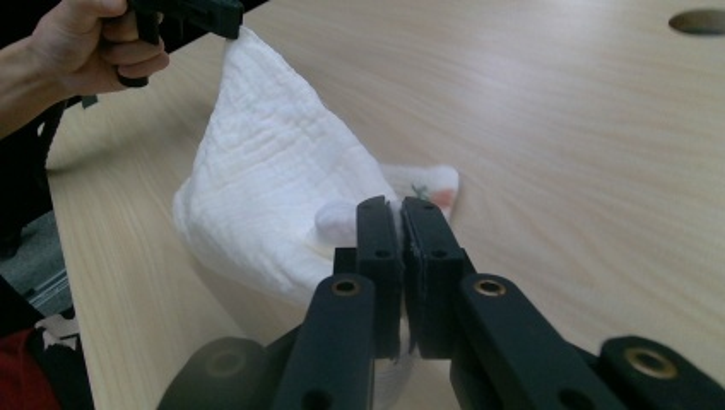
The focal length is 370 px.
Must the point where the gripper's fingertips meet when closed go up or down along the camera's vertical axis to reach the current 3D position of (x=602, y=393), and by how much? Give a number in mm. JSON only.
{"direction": "down", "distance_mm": 17}

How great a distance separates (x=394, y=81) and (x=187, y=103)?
0.249 meters

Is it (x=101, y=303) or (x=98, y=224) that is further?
(x=98, y=224)

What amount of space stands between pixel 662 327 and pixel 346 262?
16.9cm

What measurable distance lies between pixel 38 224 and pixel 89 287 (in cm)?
170.4

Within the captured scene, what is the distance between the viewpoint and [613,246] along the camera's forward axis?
7.87 inches

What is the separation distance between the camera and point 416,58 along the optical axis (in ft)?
1.237

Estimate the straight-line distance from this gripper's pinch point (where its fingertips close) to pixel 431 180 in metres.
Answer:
0.153

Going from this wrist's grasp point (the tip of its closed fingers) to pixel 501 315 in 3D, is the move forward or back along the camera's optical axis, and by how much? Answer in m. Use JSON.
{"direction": "back", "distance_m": 0.050}

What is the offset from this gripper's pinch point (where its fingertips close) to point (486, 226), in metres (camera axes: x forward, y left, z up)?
(0.115, -0.067, -0.007)

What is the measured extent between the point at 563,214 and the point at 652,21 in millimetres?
240

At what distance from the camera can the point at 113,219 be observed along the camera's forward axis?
1.059ft

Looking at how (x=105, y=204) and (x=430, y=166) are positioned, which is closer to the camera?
(x=430, y=166)

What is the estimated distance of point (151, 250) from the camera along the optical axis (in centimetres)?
28.4

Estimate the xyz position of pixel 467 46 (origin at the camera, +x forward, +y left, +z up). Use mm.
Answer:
(368, -105, 157)

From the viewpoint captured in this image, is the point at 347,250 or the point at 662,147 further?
the point at 662,147

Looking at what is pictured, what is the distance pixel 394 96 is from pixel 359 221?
0.885 feet

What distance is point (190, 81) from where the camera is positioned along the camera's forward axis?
477mm

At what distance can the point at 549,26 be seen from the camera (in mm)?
359

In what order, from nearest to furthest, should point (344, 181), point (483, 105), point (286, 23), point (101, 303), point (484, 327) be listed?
1. point (484, 327)
2. point (344, 181)
3. point (101, 303)
4. point (483, 105)
5. point (286, 23)

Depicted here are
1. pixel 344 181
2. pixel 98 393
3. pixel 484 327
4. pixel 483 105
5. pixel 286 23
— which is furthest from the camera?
pixel 286 23

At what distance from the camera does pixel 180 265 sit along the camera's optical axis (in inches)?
10.45

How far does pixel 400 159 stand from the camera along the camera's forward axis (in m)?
0.284

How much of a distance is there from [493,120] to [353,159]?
0.534 feet

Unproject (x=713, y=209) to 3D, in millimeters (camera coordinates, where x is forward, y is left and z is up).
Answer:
(200, -191, -3)

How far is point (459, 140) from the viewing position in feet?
0.926

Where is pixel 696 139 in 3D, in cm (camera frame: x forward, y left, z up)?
(23.2, -21.1, 4.1)
